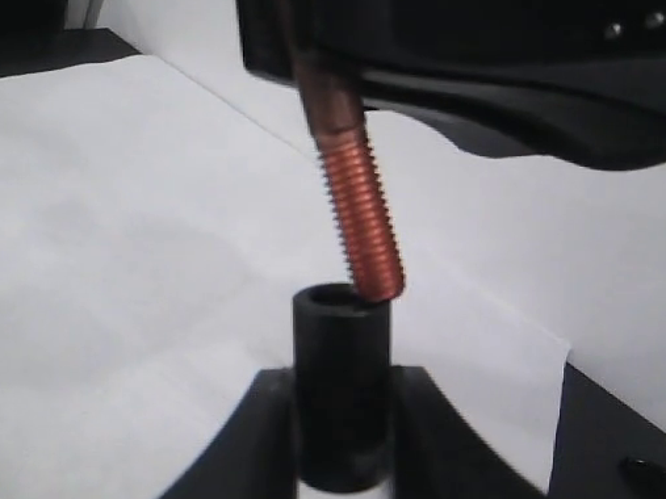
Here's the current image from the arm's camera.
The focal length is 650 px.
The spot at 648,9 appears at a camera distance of 10.2 centimetres.
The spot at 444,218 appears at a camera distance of 67.7 centimetres.
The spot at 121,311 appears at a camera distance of 45.2 centimetres.
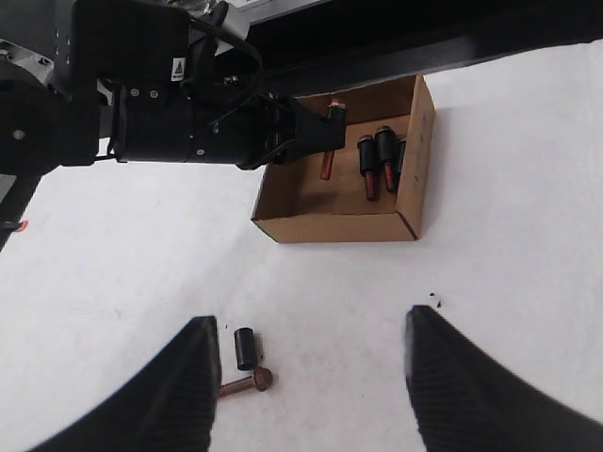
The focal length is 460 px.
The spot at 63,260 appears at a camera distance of 63.8 centimetres.
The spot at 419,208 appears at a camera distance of 40.5 centimetres.
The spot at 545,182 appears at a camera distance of 37.2 centimetres.
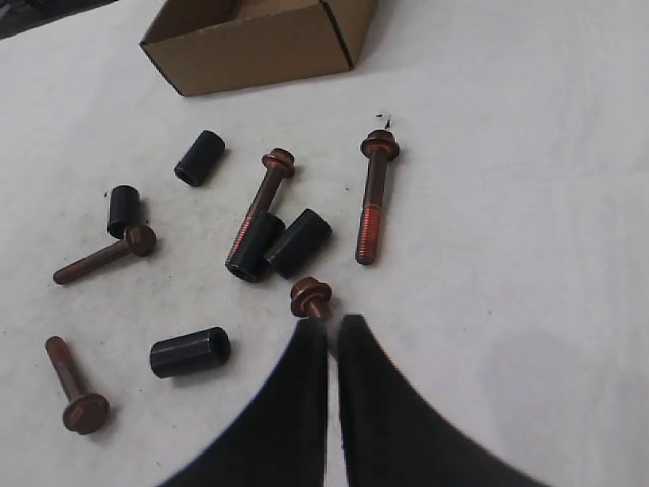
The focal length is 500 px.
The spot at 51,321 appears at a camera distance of 29.6 centimetres.
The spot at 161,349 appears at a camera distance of 23.5 centimetres.
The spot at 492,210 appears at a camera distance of 22.8 centimetres.
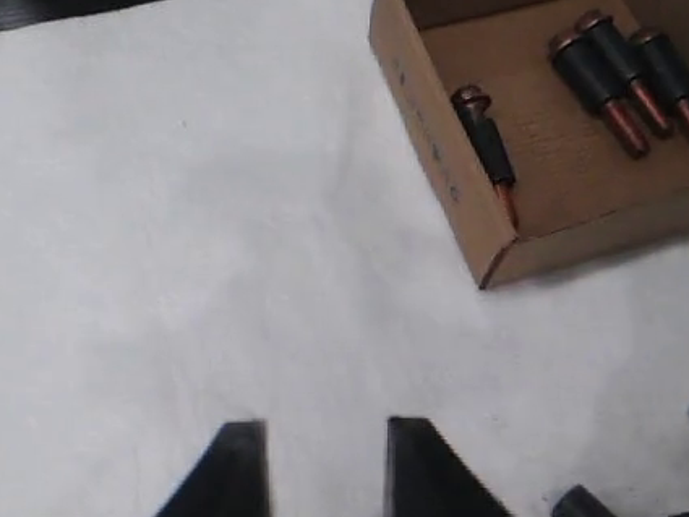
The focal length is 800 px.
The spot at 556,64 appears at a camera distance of 42.2 centimetres.
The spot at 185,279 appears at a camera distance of 35.9 centimetres.
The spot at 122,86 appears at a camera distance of 40.1 centimetres.
